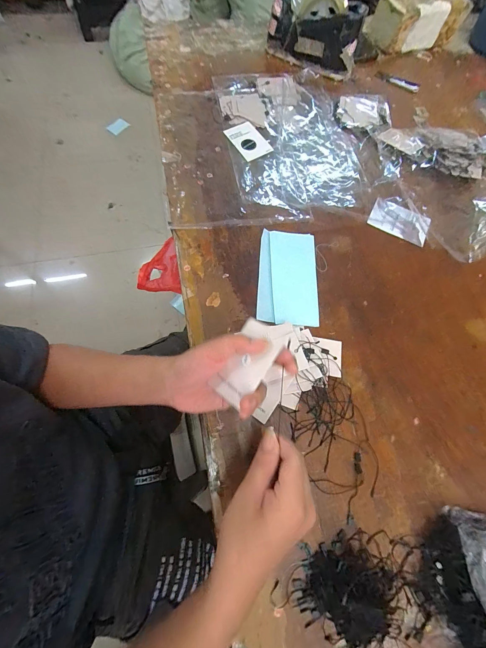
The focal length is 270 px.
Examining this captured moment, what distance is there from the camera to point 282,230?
445mm

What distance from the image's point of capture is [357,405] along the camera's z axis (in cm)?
36.7

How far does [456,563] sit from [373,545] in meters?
0.081

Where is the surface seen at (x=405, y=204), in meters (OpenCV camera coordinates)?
(0.290, -0.215, 0.483)

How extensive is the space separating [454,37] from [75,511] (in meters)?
1.215

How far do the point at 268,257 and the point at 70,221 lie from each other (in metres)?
1.441

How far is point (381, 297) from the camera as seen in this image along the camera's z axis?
42.7cm

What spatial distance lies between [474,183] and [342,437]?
0.541 metres

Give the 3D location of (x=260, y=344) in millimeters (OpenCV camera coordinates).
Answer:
(17, 19, 266)

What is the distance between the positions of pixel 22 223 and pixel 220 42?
1394mm

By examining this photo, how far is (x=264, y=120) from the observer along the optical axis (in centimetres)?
52.8

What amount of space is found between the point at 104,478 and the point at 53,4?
252.3 centimetres

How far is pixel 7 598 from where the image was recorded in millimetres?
205

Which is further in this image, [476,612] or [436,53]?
[436,53]

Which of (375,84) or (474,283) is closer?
(474,283)

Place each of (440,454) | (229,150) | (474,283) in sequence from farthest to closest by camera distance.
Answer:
1. (229,150)
2. (474,283)
3. (440,454)

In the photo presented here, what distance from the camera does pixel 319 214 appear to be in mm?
466

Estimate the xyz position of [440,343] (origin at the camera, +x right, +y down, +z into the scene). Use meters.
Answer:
(0.290, 0.028, 0.408)

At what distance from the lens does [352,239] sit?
458mm

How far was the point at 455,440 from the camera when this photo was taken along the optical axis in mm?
363

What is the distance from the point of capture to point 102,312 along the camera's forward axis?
1.181 meters

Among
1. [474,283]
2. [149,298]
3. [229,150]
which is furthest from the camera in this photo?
[149,298]

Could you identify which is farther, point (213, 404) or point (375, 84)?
point (375, 84)
